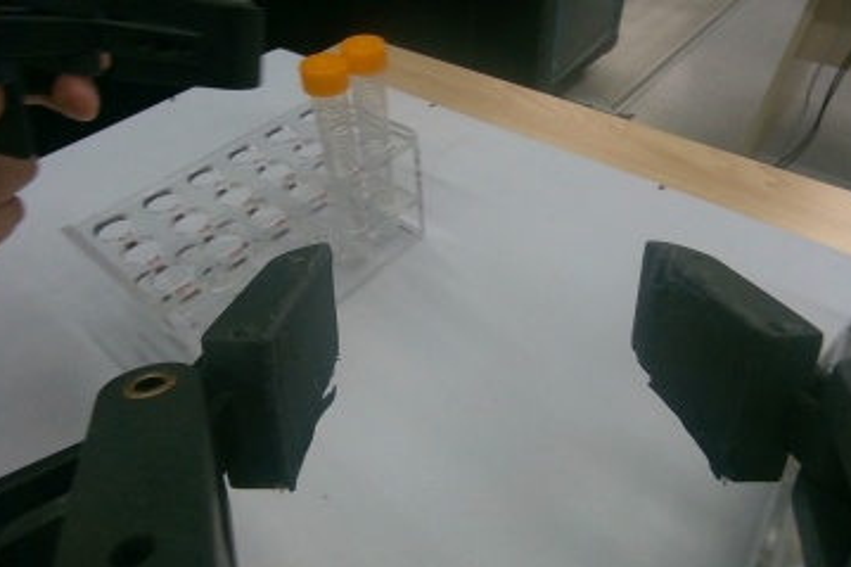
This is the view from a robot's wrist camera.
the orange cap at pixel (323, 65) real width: 0.019m
